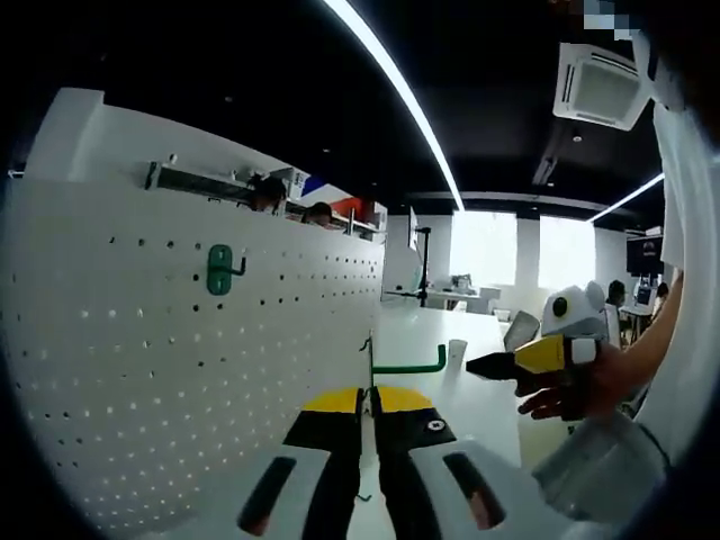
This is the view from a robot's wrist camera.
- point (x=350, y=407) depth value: 8.5 cm.
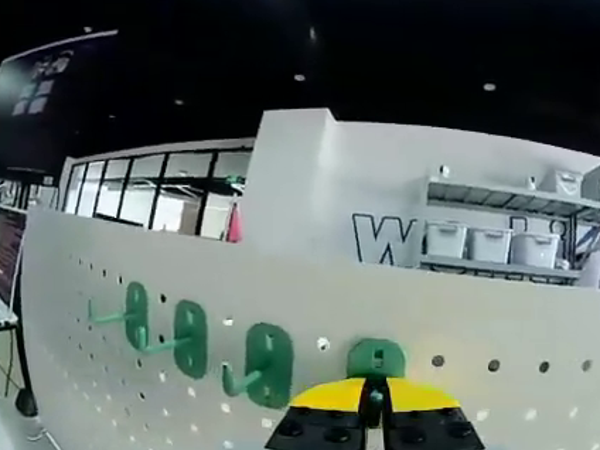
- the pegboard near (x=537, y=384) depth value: 8.8 cm.
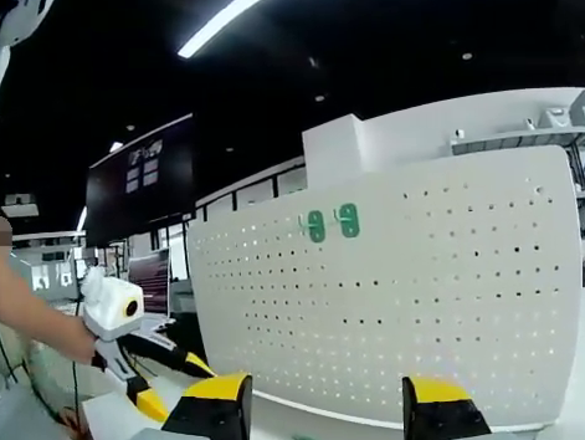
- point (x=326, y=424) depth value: 32.2 cm.
